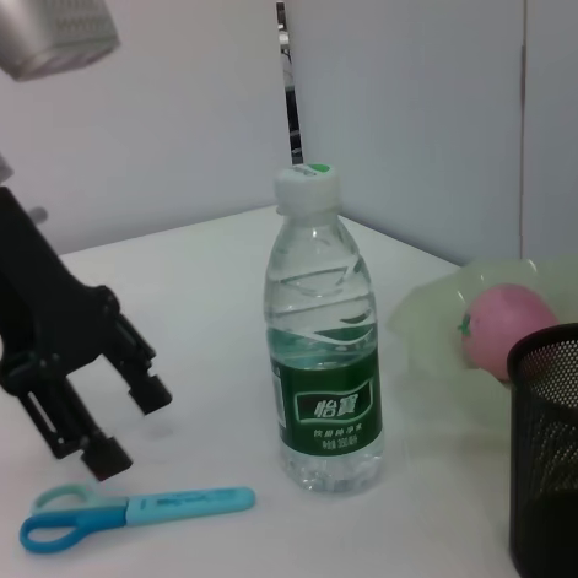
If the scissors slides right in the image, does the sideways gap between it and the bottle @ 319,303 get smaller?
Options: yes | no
yes

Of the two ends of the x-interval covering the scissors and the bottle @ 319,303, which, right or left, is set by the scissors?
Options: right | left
left

